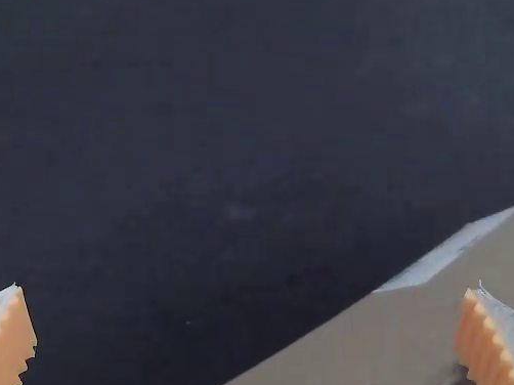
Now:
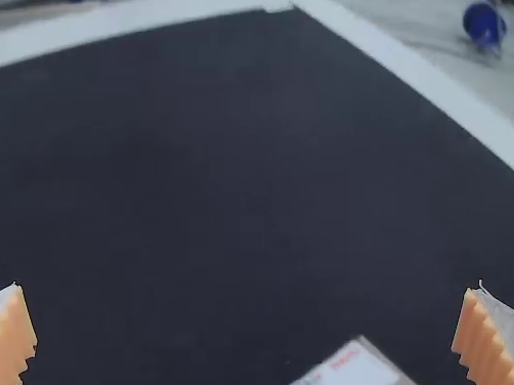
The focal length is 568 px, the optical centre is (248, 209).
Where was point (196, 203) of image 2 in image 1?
[259, 28]
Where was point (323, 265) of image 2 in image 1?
[412, 125]
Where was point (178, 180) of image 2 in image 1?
[238, 0]
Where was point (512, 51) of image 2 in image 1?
out of view
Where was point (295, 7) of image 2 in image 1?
out of view
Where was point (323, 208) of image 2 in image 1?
[412, 54]
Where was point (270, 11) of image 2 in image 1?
out of view
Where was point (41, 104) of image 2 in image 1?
out of view
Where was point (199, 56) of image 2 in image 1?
out of view
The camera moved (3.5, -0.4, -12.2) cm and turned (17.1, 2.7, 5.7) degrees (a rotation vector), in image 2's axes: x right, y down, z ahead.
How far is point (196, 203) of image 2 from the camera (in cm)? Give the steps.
Match in image 1: (259, 28)
Lens distortion: too large to triangulate
Estimated depth ≈ 61.0 cm
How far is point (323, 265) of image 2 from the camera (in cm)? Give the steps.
Match in image 1: (412, 125)
Lens distortion: too large to triangulate
Estimated depth ≈ 55.8 cm
